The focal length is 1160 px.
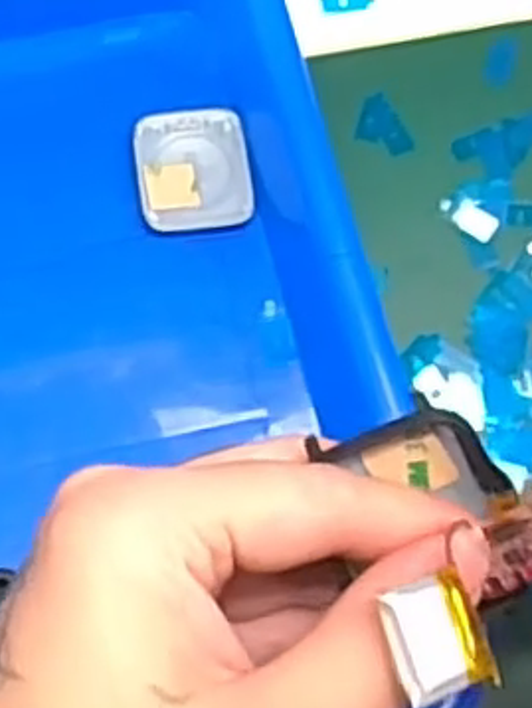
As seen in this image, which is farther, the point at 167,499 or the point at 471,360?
the point at 471,360

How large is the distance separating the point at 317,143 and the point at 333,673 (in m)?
0.170

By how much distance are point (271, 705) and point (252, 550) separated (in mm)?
26

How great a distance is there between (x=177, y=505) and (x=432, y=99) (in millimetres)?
205

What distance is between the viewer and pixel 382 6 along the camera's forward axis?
1.229 feet

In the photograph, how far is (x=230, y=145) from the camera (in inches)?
13.59

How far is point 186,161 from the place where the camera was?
0.345m

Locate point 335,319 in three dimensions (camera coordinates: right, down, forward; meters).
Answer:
(0.018, -0.009, 0.314)

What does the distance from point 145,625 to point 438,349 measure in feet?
0.543

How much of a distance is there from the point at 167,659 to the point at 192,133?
18.9cm

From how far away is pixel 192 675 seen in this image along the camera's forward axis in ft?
0.653

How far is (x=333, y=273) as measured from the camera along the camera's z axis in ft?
1.041

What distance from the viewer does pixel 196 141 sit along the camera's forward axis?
0.345 m

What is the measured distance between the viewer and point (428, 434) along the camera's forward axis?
23.9cm

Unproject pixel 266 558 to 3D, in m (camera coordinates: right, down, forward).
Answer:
(0.000, 0.037, 0.210)

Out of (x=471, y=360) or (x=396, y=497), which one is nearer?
(x=396, y=497)

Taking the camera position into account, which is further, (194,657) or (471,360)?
(471,360)

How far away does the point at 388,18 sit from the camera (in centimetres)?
37.4

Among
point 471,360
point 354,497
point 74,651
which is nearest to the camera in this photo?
point 74,651

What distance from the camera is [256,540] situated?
0.683 feet

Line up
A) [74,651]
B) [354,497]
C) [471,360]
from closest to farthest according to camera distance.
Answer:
[74,651] → [354,497] → [471,360]

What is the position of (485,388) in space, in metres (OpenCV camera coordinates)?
(0.061, 0.009, 0.335)

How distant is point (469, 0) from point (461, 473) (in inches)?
7.75
